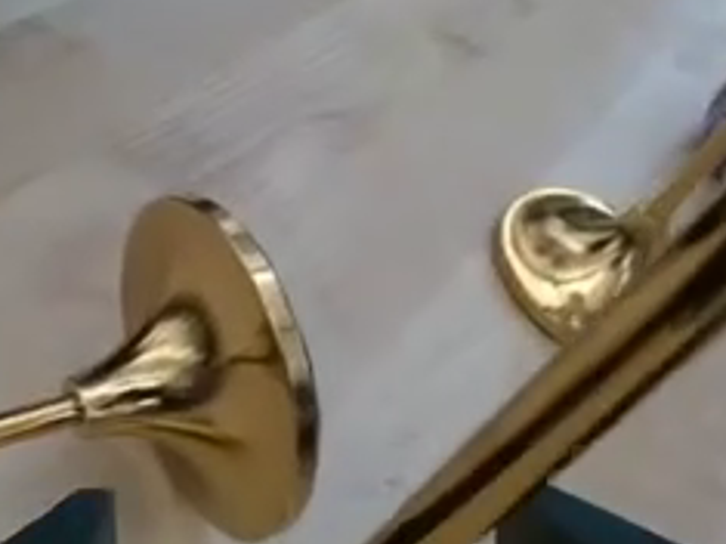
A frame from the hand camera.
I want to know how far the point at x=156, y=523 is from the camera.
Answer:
Approx. 202 millimetres.
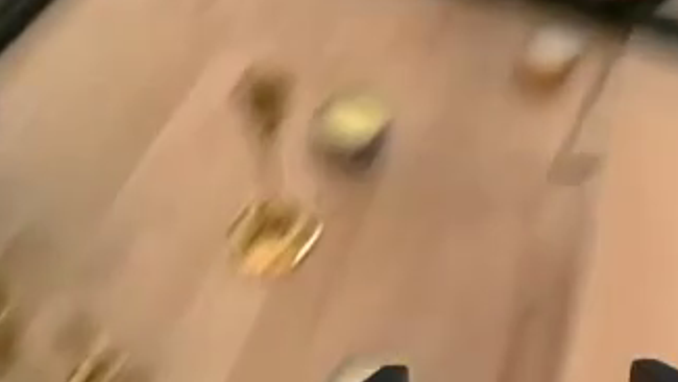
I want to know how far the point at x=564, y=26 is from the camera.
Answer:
Approx. 735 millimetres.
